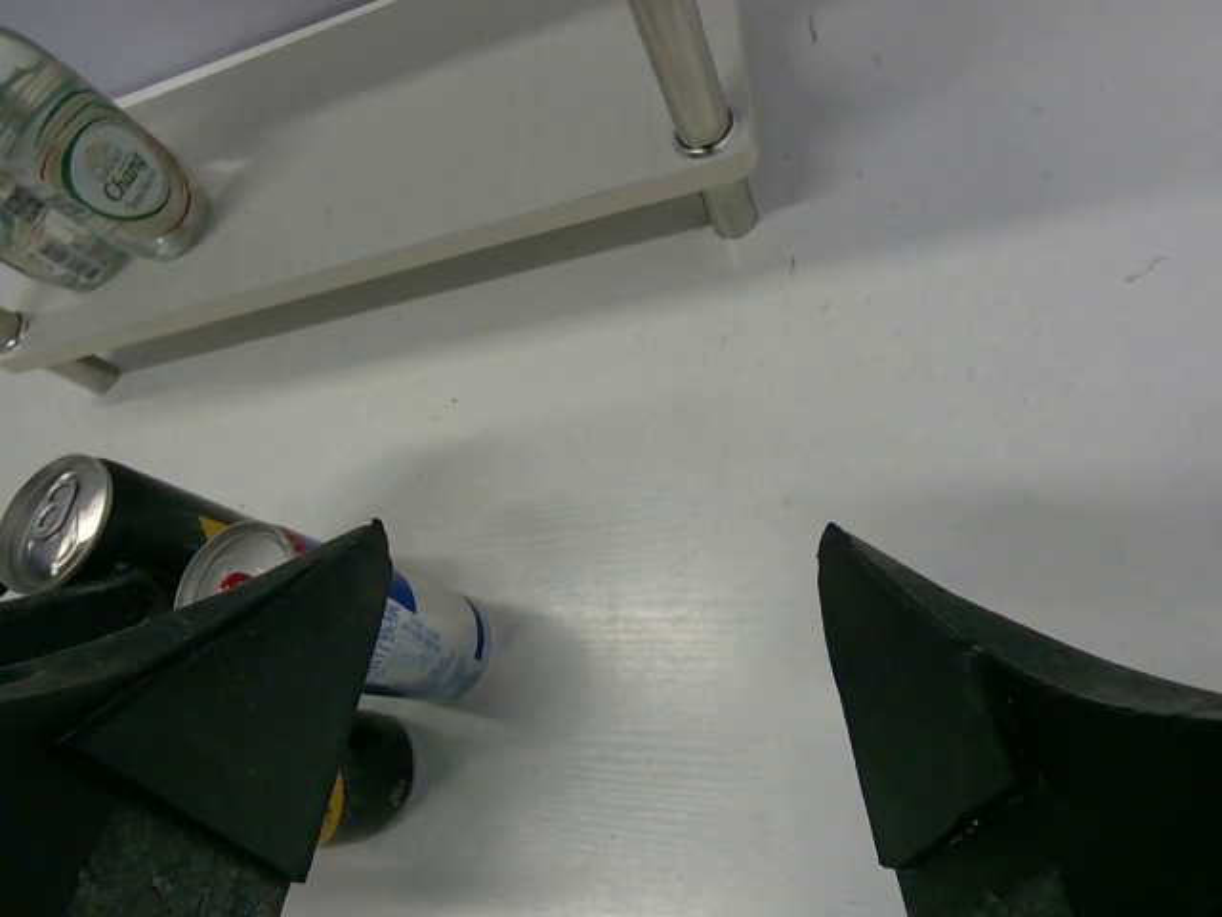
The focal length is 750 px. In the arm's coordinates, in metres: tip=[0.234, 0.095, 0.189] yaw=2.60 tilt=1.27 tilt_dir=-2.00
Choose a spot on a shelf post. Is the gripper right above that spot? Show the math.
Shelf post: at (688, 77)
Spot straight below the gripper: (776, 653)
Gap right in the image ≈ -0.001 m
Gap up in the image ≈ 0.217 m
Image right, in the arm's axes = (cos(yaw), sin(yaw)) = (cos(2.60), sin(2.60)) = (-0.857, 0.516)
Image up, in the arm's axes = (-sin(yaw), cos(yaw)) = (-0.516, -0.857)
Move = gap right × image right + gap up × image up = -0.001 × (-0.857, 0.516) + 0.217 × (-0.516, -0.857) = (-0.111, -0.186) m
New position = tip + move = (0.234, 0.095) + (-0.111, -0.186) = (0.123, -0.091) m
Length of the move = √((-0.111)² + (-0.186)²) = 0.217 m
Lined up (within 0.02 m)? 0.217 ≥ 0.02, so no
